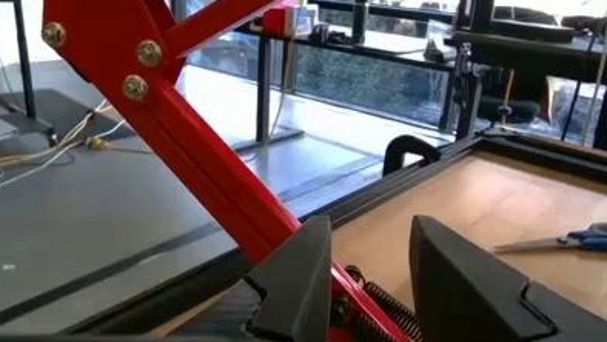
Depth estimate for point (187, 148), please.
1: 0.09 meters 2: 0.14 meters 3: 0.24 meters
2
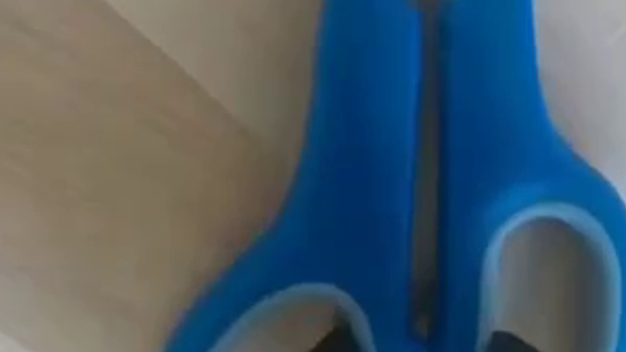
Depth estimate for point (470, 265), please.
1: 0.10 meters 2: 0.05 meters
1
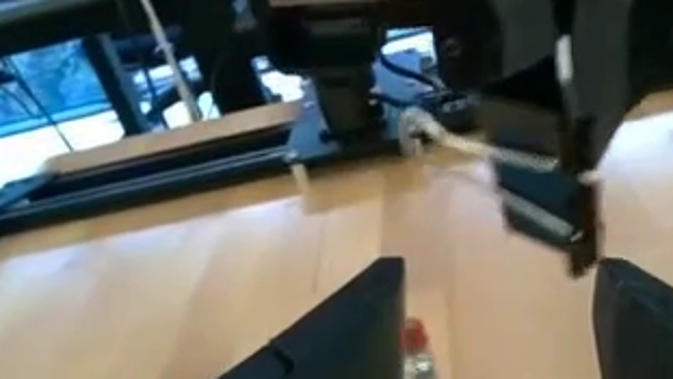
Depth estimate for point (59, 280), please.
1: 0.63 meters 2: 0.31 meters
1
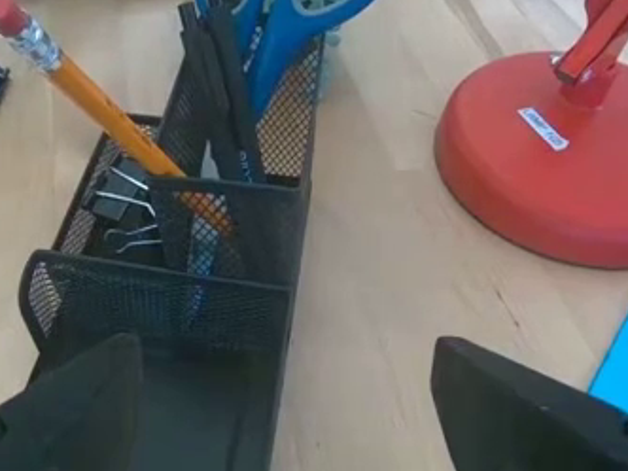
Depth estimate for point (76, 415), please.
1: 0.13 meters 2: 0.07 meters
2
